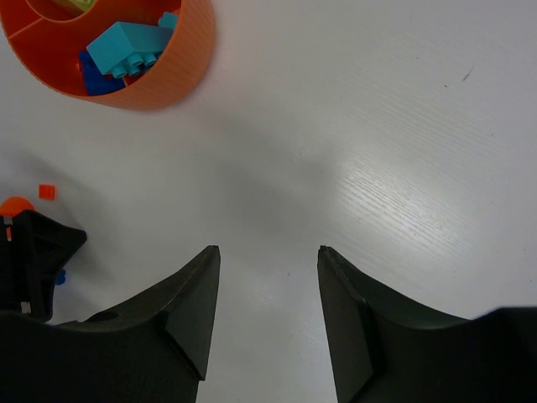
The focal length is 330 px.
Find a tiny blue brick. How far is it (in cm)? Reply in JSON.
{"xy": [129, 45], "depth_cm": 20.7}
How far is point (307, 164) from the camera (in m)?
0.319
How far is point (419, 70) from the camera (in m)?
0.296
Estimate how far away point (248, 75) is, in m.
0.317
